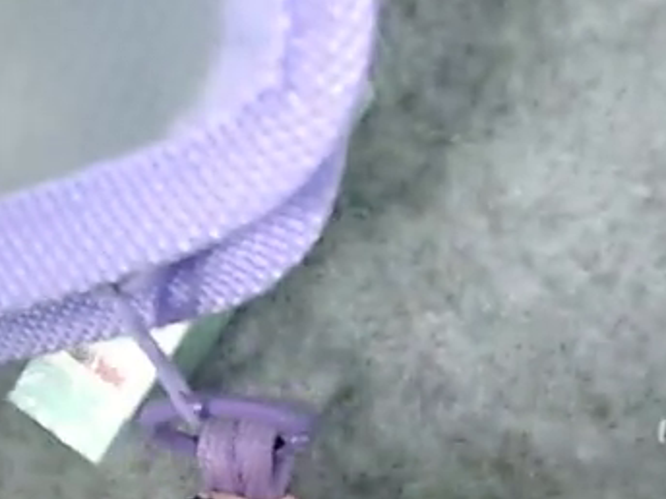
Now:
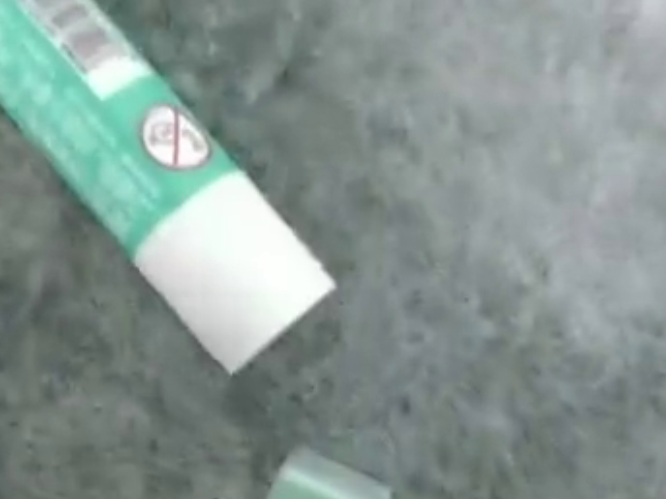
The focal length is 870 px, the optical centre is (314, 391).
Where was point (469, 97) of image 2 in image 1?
out of view
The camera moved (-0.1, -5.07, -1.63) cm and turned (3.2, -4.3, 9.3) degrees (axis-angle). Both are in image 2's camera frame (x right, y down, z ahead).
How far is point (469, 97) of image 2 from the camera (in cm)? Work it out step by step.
Match in image 1: out of view, so can't triangulate
Depth ~ 13.3 cm
